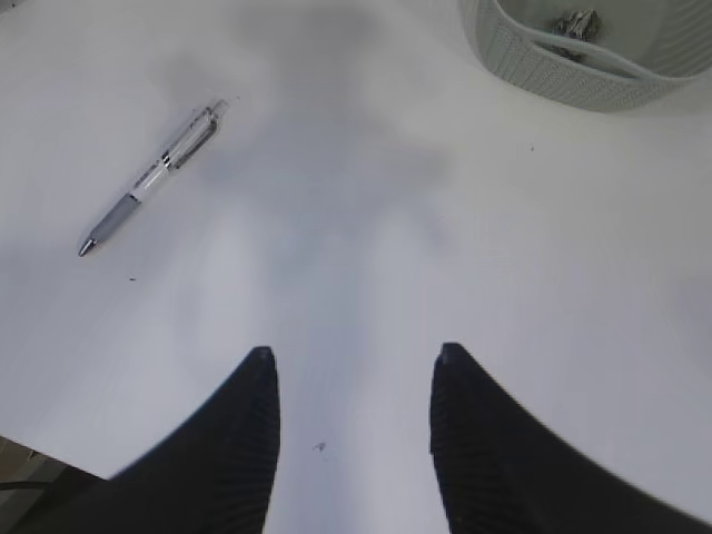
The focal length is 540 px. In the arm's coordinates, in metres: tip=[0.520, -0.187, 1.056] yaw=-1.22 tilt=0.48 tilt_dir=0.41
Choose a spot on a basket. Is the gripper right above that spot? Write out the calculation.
Basket: pixel (556, 67)
Spot straight below the gripper: (356, 299)
Offset right in the image ≈ 0.124 m
Offset up in the image ≈ 0.145 m
Image right, in the arm's axes = (cos(yaw), sin(yaw)) = (cos(-1.22), sin(-1.22)) = (0.344, -0.939)
Image up, in the arm's axes = (-sin(yaw), cos(yaw)) = (0.939, 0.344)
Move = offset right × image right + offset up × image up = 0.124 × (0.344, -0.939) + 0.145 × (0.939, 0.344) = (0.179, -0.067) m
New position = tip + move = (0.520, -0.187) + (0.179, -0.067) = (0.699, -0.254) m
Distance to move = √(0.179² + (-0.067)²) = 0.191 m
Lined up (within 0.02 m)? 0.191 ≥ 0.02, so no
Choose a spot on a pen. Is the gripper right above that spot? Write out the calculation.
Pen: pixel (150, 179)
Spot straight below the gripper: (356, 299)
Offset right in the image ≈ -0.147 m
Offset up in the image ≈ 0.087 m
Image right, in the arm's axes = (cos(yaw), sin(yaw)) = (cos(-1.22), sin(-1.22)) = (0.344, -0.939)
Image up, in the arm's axes = (-sin(yaw), cos(yaw)) = (0.939, 0.344)
Move = offset right × image right + offset up × image up = -0.147 × (0.344, -0.939) + 0.087 × (0.939, 0.344) = (0.031, 0.168) m
New position = tip + move = (0.520, -0.187) + (0.031, 0.168) = (0.551, -0.019) m
Distance to move = √(0.031² + 0.168²) = 0.171 m
Lined up (within 0.02 m)? 0.171 ≥ 0.02, so no
